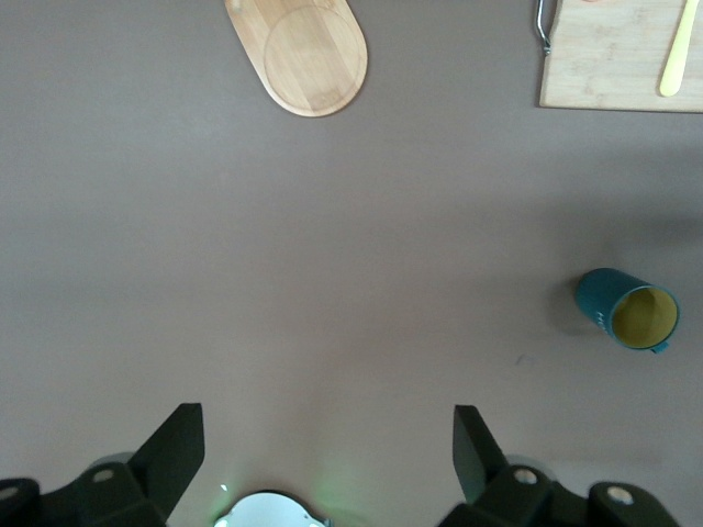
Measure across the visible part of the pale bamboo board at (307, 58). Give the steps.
Physical span ≈ 14.9 cm
Edge pixels: (248, 58), (367, 58)
Span in the image = 367 - 248 = 119 px
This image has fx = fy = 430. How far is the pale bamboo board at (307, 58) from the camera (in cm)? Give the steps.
Depth = focal length × physical span / span in the image = 430 × 14.9 / 119 = 53.8 cm
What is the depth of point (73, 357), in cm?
65.9
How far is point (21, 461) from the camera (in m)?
0.714
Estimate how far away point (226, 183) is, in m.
0.580
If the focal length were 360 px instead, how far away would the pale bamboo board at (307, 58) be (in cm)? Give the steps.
Depth = focal length × physical span / span in the image = 360 × 14.9 / 119 = 45.1 cm
